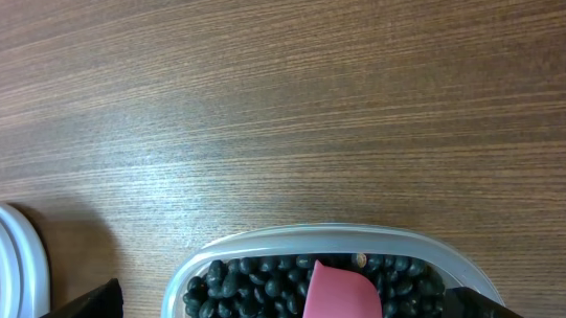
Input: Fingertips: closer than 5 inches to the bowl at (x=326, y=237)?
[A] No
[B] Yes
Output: B
